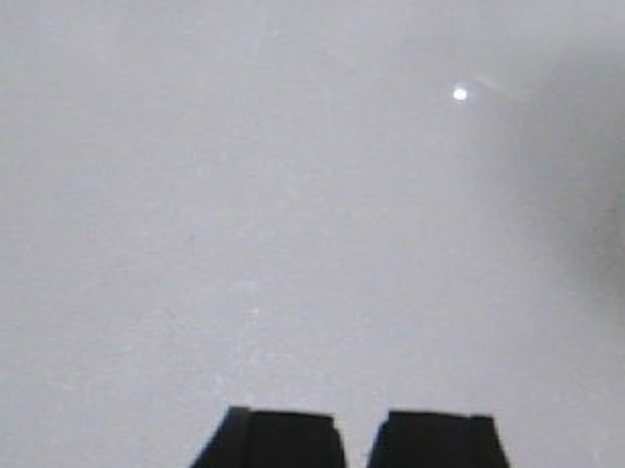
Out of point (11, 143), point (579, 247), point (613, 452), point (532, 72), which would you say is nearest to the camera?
point (613, 452)

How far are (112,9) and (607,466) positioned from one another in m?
0.381

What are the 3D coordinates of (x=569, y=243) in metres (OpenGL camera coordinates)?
(0.114, -0.004, -0.440)

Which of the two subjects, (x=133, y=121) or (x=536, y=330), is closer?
(x=536, y=330)

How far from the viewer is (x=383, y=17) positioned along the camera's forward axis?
1.895 feet

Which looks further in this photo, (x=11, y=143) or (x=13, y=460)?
(x=11, y=143)

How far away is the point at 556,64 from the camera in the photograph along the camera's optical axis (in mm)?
542

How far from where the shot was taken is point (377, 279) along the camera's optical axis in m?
0.425

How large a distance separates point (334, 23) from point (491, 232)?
0.187 m

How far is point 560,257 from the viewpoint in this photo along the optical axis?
1.423 ft

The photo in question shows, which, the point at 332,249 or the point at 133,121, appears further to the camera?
the point at 133,121

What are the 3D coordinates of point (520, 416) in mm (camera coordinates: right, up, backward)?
(78, -69, -373)

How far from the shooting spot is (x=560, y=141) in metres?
0.493

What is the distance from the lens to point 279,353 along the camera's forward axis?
396 millimetres

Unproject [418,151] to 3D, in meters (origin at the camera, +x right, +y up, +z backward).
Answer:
(0.052, 0.040, -0.489)

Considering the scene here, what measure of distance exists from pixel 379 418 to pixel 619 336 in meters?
0.108

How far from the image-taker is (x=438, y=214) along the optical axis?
455mm

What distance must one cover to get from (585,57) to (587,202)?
0.122 metres

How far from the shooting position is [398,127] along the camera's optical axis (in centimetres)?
50.3

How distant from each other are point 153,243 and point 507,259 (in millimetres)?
156

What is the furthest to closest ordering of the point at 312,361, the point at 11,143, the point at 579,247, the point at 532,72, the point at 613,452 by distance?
the point at 532,72
the point at 11,143
the point at 579,247
the point at 312,361
the point at 613,452

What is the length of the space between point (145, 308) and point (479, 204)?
0.523 feet

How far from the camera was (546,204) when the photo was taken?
0.459 metres
